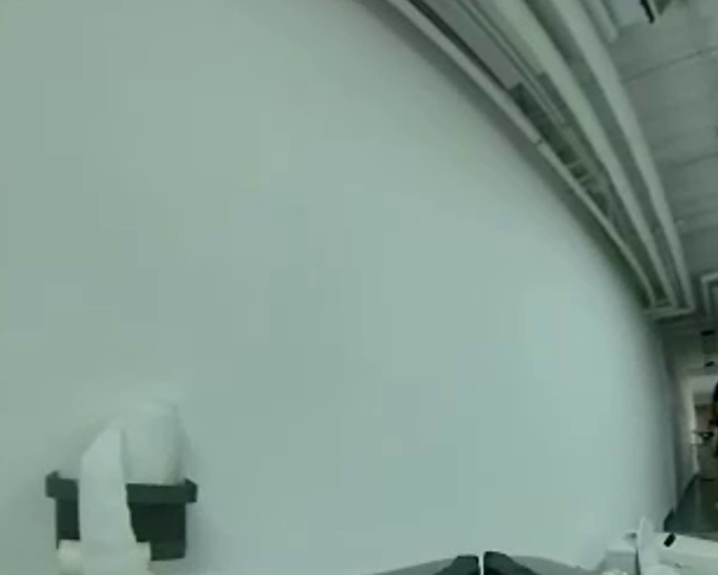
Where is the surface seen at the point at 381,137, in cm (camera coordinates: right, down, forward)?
(4.4, -38.3, 92.2)

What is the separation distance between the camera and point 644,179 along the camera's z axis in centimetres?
149.6

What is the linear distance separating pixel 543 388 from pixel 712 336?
411.1 centimetres

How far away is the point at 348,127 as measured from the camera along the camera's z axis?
2.810ft

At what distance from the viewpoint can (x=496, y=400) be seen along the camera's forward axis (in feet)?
2.92

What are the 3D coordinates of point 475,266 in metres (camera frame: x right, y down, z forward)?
(0.334, -0.071, 1.022)

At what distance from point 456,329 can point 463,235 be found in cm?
30.7

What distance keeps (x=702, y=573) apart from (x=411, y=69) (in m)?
2.71

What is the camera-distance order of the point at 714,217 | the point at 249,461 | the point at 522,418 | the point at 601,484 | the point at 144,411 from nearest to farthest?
the point at 144,411, the point at 249,461, the point at 522,418, the point at 601,484, the point at 714,217

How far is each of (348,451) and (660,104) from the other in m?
2.20

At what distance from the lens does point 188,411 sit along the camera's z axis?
47.6 centimetres

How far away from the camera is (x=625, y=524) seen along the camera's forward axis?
1286mm

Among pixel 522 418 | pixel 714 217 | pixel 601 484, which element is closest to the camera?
pixel 522 418

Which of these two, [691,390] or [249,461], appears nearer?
[249,461]

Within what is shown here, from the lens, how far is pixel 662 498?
2.02 meters

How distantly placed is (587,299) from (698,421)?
3825 millimetres

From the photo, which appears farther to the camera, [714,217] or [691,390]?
[691,390]

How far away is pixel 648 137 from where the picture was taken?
63.82 inches

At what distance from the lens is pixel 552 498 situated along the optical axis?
0.93 m

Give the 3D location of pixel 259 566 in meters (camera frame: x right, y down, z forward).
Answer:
(-0.174, 0.392, 0.433)

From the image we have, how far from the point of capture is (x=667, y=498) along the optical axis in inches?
84.71

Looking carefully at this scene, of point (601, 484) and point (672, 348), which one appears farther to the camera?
point (672, 348)

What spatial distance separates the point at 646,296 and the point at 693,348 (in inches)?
59.46
